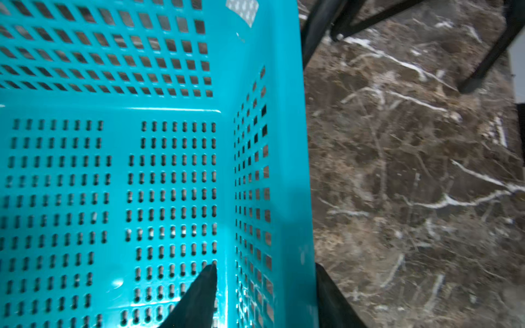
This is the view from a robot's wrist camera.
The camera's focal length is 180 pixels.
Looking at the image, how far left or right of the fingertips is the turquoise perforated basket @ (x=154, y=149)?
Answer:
Looks like 9.9 cm to the left.
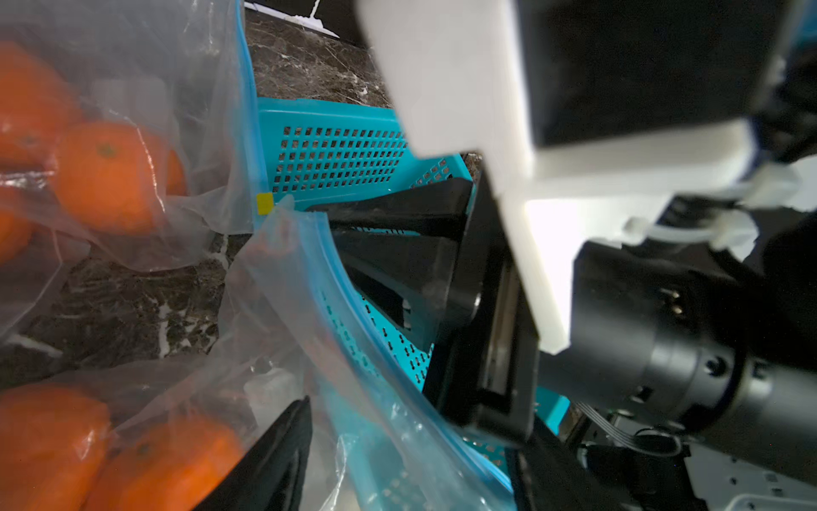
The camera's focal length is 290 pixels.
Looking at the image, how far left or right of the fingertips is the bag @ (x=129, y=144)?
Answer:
Looks like 18.5 cm to the left.
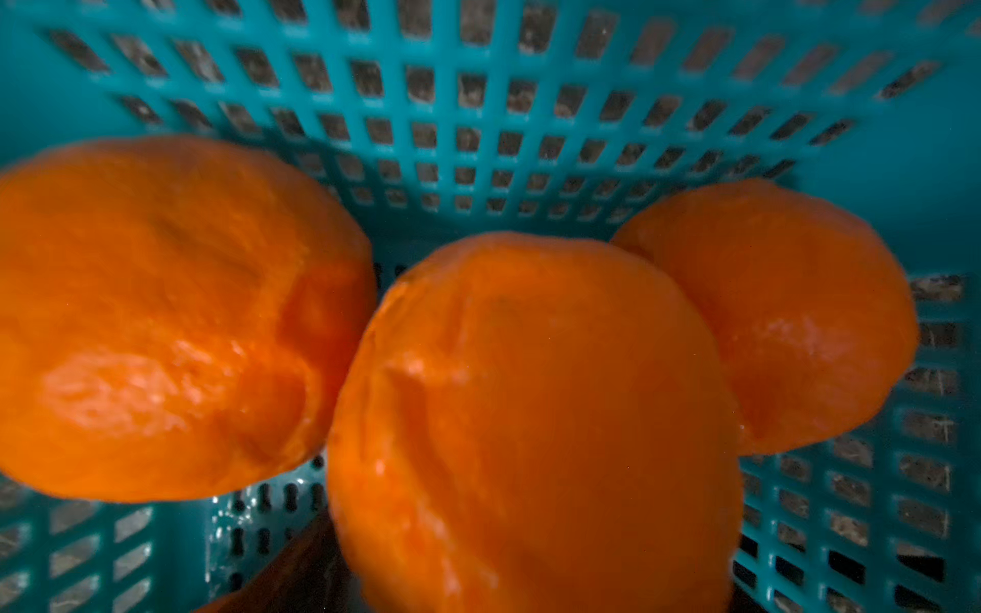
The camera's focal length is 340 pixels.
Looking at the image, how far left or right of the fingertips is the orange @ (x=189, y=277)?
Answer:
Looks like 5.3 cm to the left.
